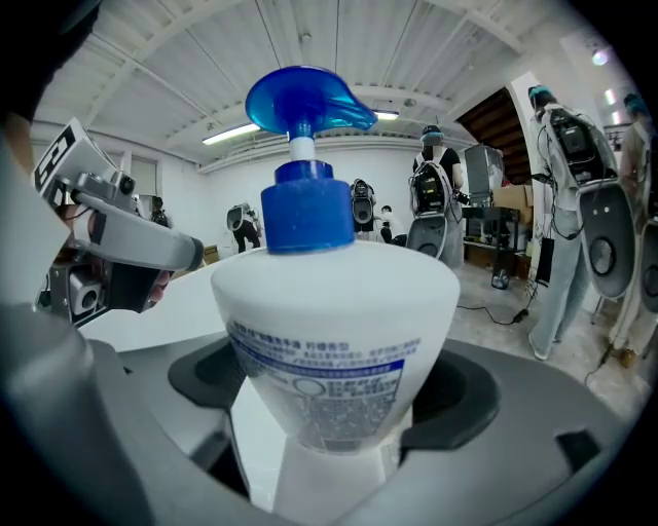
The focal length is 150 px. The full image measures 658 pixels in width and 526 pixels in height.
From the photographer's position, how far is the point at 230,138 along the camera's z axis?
2563 millimetres

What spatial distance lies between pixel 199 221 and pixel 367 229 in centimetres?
402.2

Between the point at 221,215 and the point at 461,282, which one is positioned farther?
the point at 221,215

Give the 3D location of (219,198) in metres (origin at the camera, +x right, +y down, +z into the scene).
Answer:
(-2.900, -1.674, 3.554)

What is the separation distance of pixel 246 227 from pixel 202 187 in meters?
2.286

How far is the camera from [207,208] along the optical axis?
3.467m

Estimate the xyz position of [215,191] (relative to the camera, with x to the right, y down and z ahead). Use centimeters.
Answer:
(-304.3, -188.9, 351.0)

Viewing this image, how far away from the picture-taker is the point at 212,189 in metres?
3.495

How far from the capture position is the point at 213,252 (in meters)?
2.880

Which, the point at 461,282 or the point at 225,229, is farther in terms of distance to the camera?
the point at 225,229

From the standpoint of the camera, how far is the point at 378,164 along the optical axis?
3324mm

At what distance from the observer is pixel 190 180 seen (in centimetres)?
287.4

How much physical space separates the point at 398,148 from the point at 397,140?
0.433 meters

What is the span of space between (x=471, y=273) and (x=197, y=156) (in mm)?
5912

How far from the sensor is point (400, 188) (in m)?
3.434

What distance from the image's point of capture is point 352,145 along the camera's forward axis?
309.1 centimetres

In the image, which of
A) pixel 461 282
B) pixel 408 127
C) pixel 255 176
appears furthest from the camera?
pixel 255 176

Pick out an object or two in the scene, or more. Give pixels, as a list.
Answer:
- pump bottle (334, 339)
